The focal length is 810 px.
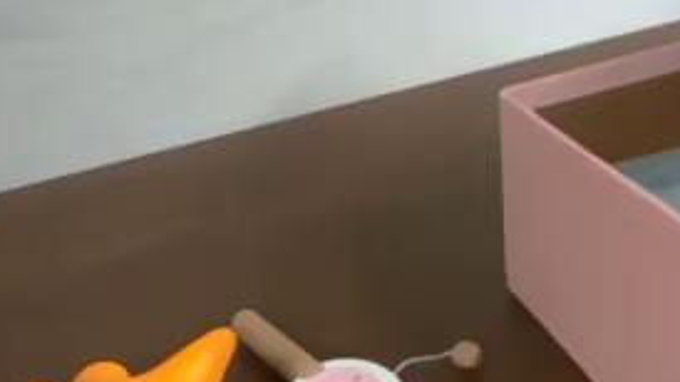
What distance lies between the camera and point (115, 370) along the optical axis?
0.30m

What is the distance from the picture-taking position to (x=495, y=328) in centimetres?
37.8

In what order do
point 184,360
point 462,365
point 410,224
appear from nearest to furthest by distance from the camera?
1. point 184,360
2. point 462,365
3. point 410,224

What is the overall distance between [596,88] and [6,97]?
1.347 ft

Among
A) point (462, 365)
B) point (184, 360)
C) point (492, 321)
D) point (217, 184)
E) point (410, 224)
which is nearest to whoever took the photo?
point (184, 360)

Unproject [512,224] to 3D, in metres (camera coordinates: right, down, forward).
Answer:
(0.074, 0.015, 0.374)

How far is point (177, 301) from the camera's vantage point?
0.43 metres

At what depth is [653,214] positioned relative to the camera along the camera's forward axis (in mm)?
265

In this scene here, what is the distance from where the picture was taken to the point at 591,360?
33.6cm

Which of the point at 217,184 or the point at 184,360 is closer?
the point at 184,360

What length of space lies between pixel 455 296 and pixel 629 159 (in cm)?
9.8

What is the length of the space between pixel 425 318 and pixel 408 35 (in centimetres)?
30.2

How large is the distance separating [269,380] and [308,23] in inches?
12.77

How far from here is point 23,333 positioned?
0.42 meters

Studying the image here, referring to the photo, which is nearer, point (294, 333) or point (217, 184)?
point (294, 333)

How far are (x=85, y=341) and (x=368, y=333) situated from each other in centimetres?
14.9

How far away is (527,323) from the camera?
0.38 metres

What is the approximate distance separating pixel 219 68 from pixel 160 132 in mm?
67

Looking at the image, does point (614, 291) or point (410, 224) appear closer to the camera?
point (614, 291)

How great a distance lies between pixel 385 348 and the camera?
0.38 m

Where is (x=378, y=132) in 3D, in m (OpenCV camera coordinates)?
(0.024, -0.040, 0.581)

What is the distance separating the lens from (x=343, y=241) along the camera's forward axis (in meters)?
0.46

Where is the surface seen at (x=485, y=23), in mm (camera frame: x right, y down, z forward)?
(105, -125, 647)
